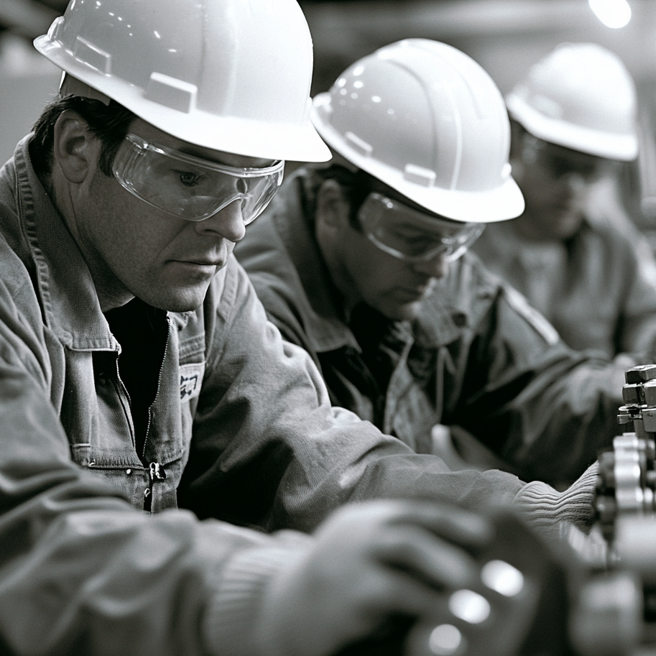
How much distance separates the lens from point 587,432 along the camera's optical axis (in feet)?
9.10

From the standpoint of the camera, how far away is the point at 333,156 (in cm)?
256

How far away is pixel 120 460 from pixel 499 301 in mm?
1596

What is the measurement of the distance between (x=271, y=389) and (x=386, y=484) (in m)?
0.32

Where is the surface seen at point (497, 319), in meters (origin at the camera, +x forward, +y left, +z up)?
(2.97, -0.52, 0.03)

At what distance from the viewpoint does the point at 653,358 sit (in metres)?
2.86

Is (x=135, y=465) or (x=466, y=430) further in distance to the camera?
(x=466, y=430)

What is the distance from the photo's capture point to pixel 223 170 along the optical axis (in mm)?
1616

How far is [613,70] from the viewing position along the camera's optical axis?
168 inches

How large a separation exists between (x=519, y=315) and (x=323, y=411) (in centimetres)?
122

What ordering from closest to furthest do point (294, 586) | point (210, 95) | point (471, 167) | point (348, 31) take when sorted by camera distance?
point (294, 586)
point (210, 95)
point (471, 167)
point (348, 31)

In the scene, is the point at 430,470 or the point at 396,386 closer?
the point at 430,470

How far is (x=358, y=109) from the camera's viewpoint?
8.12 feet

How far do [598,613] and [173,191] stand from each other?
3.42 ft

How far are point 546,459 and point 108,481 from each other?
150cm

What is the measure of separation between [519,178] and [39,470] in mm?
3396

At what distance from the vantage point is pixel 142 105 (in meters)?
1.59

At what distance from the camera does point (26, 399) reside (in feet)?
4.14

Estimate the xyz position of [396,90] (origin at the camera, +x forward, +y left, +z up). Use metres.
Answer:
(2.41, -0.17, 0.59)

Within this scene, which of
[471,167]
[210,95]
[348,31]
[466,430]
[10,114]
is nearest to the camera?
[210,95]

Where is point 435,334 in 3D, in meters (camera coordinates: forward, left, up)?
(2.79, -0.31, -0.02)

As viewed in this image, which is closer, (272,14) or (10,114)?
(272,14)

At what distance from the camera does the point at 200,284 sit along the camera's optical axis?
175 centimetres
